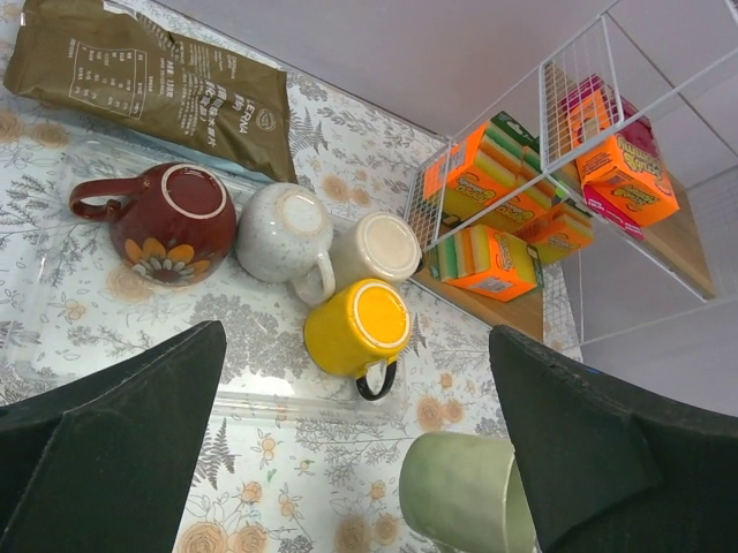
If a point cloud filter discards everything beyond a cutoff distance, which of the green mug seen at <462, 495> or the white mug seen at <381, 248> could survive while the other is cut? -> The green mug
A horizontal line sweeps up the photo from the bottom edge. Which of the green mug seen at <462, 495> or the yellow mug seen at <358, 331> does it touch first? -> The green mug
Turn the image a quarter turn anticlockwise: which of the white mug seen at <381, 248> or the yellow mug seen at <358, 331> is then nearer the right-hand edge? -> The yellow mug
